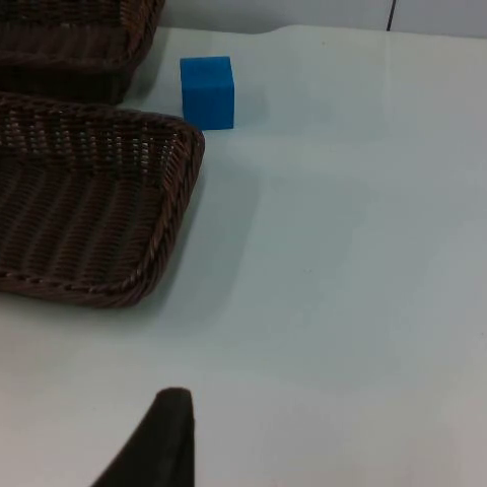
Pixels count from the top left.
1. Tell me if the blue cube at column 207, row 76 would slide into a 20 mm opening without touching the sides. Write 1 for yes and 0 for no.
0
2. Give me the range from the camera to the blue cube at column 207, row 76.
I'd say 57.6 cm.
